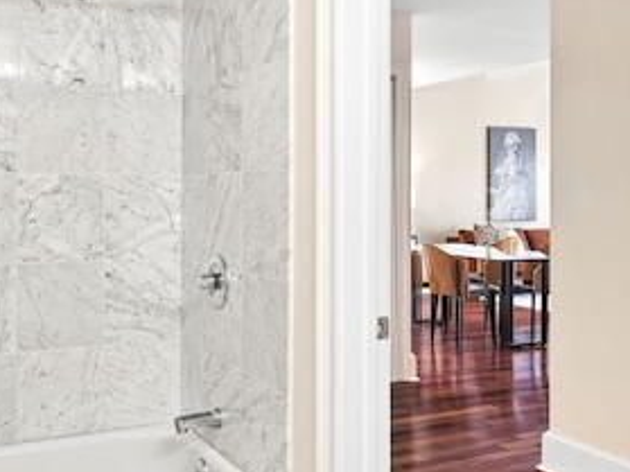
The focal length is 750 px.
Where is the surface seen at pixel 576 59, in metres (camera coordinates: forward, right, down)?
(3.34, 1.09, -0.73)

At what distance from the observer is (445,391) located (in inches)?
194

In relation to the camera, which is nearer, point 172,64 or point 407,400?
point 172,64

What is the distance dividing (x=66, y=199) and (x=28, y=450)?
85 cm

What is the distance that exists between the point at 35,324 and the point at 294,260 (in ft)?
3.41

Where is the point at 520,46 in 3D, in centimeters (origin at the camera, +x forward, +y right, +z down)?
(629, 161, -150)

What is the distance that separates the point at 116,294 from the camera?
2620mm

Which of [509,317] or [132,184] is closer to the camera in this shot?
[132,184]

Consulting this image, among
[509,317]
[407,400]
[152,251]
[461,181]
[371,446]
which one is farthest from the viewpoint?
[461,181]

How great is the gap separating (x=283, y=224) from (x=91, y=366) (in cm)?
101

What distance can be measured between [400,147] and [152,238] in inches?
117

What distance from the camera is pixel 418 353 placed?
6236 mm

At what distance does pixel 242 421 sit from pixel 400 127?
351 cm

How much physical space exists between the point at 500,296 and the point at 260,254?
182 inches

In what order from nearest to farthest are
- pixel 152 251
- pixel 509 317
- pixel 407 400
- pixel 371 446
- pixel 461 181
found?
pixel 371 446 → pixel 152 251 → pixel 407 400 → pixel 509 317 → pixel 461 181

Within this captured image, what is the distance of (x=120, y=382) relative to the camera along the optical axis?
8.62 ft

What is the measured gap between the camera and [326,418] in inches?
72.2

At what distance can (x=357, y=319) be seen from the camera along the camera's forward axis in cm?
183

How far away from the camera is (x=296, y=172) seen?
1992 mm

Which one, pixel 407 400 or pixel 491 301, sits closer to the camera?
pixel 407 400

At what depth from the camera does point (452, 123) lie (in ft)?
29.6

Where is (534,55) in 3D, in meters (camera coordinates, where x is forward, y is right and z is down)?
(6.73, 1.84, -1.53)

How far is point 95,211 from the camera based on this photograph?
258cm
